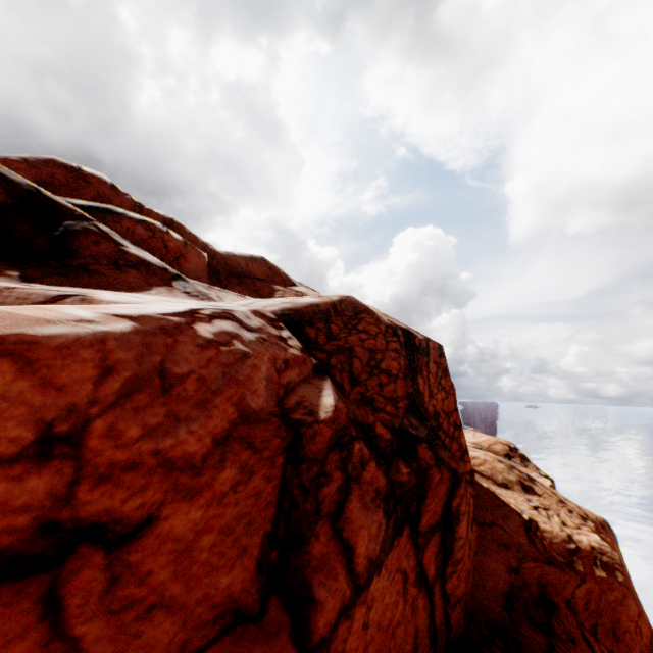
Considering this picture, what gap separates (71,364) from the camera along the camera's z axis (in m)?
3.16

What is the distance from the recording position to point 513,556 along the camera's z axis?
9.94m

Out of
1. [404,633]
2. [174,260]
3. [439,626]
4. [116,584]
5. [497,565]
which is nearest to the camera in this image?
[116,584]

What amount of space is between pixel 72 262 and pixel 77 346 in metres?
8.94

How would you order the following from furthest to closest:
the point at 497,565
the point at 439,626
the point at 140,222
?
1. the point at 140,222
2. the point at 497,565
3. the point at 439,626

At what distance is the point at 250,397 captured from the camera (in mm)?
5121

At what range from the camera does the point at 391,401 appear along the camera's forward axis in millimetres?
7379

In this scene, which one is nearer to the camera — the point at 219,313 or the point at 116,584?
the point at 116,584

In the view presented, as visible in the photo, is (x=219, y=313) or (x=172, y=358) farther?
(x=219, y=313)

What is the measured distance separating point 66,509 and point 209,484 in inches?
56.0

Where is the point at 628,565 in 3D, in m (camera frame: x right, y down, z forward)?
(36.59, 29.04, 39.62)

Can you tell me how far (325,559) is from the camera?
4766 mm

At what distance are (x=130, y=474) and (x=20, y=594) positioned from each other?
122 cm

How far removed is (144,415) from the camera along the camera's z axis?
11.9ft

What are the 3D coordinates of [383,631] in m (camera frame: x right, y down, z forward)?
(0.91, 4.87, 5.22)

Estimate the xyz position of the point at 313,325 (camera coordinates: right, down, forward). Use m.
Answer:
(-0.32, -0.01, 8.20)

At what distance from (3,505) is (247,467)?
2.39 m

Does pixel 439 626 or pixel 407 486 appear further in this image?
pixel 439 626

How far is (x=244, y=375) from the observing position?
505 cm

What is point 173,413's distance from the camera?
3951 millimetres

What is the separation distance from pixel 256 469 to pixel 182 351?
1925 millimetres

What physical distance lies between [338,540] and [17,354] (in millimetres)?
4689

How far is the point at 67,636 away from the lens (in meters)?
3.16
